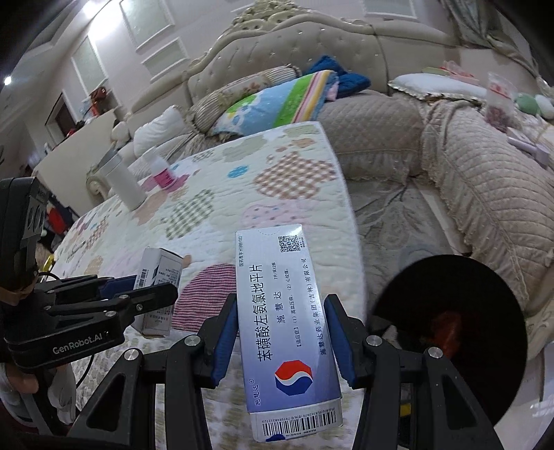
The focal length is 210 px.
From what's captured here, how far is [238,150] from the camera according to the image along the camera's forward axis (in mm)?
460

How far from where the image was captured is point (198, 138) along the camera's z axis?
41.39 inches

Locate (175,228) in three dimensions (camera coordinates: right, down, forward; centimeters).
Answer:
(-16.9, -2.8, 32.3)

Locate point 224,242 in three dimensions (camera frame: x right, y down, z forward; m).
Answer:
(-0.067, -0.005, 0.263)

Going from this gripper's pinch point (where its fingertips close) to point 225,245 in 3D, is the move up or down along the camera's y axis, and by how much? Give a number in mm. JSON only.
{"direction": "up", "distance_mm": 38}

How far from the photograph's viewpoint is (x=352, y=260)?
202 millimetres

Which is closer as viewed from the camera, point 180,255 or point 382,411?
point 382,411

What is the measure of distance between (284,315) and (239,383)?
0.316 ft

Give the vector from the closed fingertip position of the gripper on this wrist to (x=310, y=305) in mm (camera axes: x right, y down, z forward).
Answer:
(15, -6, -22)

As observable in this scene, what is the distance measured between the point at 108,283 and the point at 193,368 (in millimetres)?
130

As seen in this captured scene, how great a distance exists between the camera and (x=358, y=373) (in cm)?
6.2

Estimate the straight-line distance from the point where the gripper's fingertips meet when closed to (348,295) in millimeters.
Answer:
77

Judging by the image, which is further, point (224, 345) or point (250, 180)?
point (250, 180)

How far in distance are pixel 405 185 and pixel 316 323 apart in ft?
3.582

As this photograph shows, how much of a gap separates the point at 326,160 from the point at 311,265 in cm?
26.4

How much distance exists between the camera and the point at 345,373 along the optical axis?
0.070 metres

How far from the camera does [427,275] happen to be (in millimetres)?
182

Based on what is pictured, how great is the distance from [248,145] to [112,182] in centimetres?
35.1

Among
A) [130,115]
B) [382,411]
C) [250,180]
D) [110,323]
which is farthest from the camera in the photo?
[130,115]

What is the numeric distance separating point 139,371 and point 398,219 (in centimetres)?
95.8

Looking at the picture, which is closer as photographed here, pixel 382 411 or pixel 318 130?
pixel 382 411

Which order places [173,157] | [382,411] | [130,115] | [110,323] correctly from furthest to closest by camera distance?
[130,115] > [173,157] > [110,323] > [382,411]

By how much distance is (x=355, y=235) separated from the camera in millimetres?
223

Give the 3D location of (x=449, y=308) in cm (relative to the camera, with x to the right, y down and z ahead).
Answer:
(23.3, 8.4, 21.2)

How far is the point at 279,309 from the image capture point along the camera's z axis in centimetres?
10.6

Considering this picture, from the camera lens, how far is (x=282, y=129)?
47.6cm

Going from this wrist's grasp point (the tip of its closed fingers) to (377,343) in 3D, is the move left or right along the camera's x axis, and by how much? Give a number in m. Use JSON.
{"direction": "right", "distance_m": 0.038}
